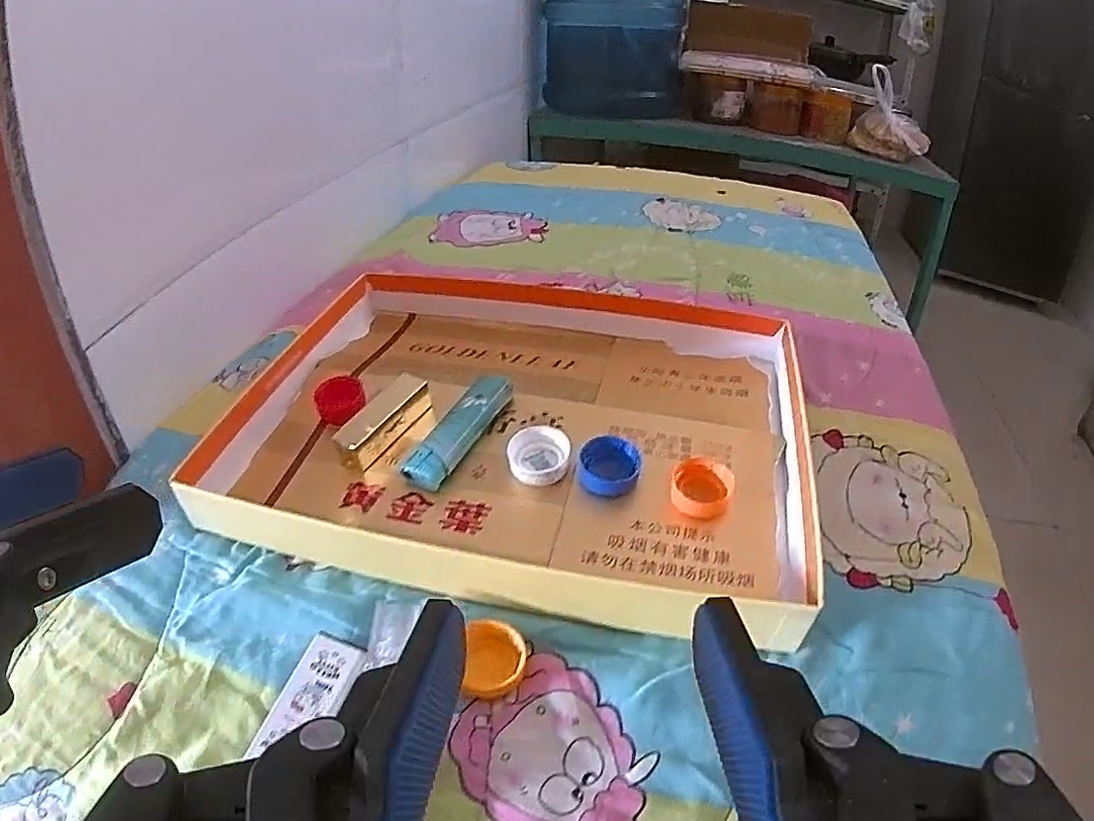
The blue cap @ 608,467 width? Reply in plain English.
roughly 32 mm
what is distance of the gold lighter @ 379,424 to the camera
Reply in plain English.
The gold lighter @ 379,424 sits about 309 mm away.
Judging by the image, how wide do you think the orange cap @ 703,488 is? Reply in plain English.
Best guess: 32 mm.
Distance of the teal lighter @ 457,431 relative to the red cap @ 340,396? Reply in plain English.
Somewhere around 80 mm.
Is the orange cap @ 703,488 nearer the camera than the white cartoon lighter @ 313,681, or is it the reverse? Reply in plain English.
The white cartoon lighter is closer.
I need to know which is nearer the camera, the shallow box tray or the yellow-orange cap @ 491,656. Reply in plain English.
The yellow-orange cap is nearer.
